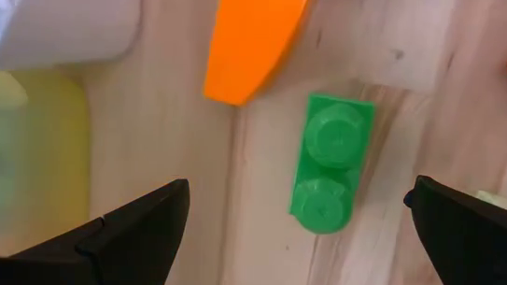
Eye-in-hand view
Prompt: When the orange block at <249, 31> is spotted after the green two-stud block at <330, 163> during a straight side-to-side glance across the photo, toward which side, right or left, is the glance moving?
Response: left

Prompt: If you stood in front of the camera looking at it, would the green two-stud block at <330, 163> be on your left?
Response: yes

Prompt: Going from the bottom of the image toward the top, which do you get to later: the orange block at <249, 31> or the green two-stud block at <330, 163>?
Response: the orange block

